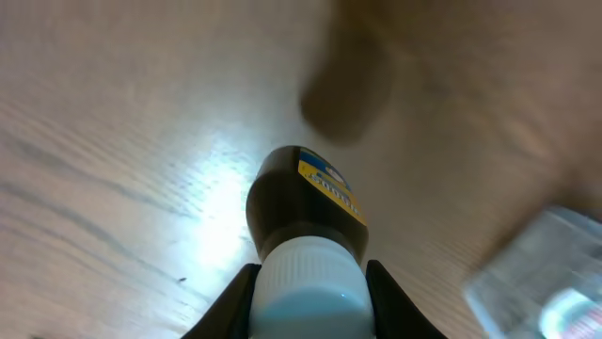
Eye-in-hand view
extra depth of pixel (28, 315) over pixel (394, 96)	6.4 cm
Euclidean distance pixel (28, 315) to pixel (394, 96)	37.4 cm
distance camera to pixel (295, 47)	20.4 cm
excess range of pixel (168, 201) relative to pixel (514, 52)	3.5 cm
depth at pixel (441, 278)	27.1 cm
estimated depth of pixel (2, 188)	23.5 cm
